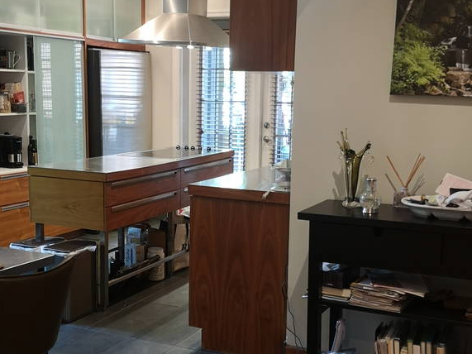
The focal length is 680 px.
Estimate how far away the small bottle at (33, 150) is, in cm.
628.5
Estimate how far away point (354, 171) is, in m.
3.035
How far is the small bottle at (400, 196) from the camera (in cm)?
309.2
